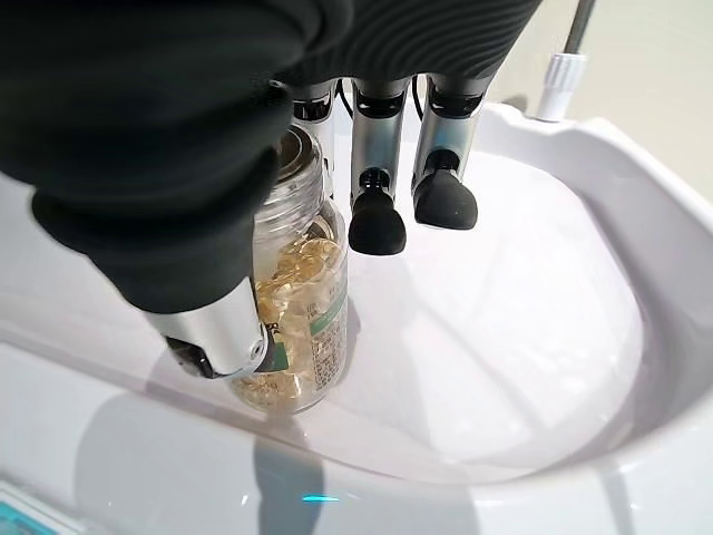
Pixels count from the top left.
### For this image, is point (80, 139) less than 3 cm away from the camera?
no

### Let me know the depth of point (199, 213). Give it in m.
Roughly 0.052 m from the viewpoint.

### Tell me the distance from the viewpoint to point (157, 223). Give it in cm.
I'd estimate 5.0 cm.

